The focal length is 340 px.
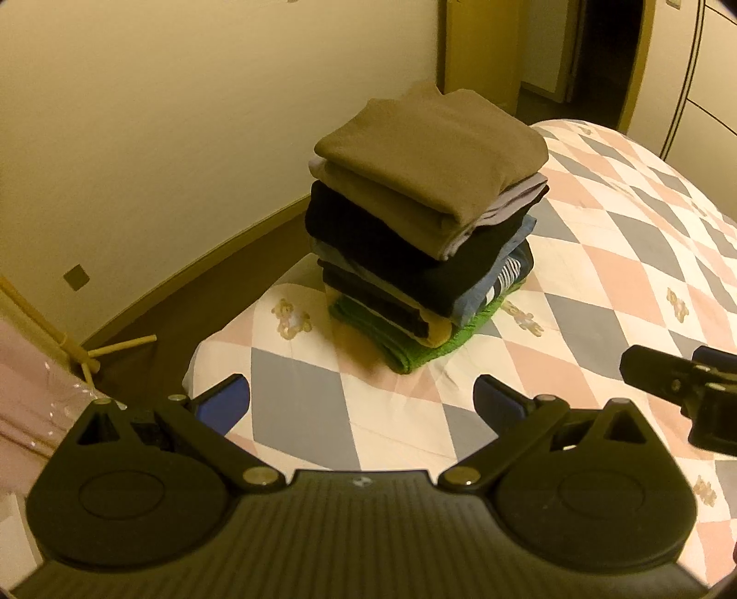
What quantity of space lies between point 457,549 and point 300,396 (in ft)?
1.312

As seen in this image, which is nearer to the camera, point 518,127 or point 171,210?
point 518,127

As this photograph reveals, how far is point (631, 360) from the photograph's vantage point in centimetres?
22.6

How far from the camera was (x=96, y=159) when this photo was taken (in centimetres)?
80.5

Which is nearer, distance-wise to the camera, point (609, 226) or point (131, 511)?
point (131, 511)

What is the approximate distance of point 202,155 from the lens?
3.588 ft

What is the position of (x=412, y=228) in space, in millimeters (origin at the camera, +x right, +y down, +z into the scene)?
(44, -60, 312)

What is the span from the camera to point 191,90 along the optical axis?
2.963 ft

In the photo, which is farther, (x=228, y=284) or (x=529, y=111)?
(x=529, y=111)

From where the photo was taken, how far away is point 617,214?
58.7 cm

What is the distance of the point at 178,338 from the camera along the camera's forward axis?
1.197 metres

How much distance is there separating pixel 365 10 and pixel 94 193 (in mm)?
1259

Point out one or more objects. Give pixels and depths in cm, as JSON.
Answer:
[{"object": "wall", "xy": [161, 115], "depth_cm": 88.8}, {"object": "wooden stand", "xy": [92, 360], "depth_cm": 100.0}, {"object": "brown garment", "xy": [438, 152], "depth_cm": 29.7}]

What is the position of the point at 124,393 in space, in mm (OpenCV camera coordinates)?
(-924, 384, 1043)

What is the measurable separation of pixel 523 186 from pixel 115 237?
1288 millimetres

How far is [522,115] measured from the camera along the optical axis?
225.6cm

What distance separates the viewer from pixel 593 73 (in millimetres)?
2234

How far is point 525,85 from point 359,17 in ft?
8.188
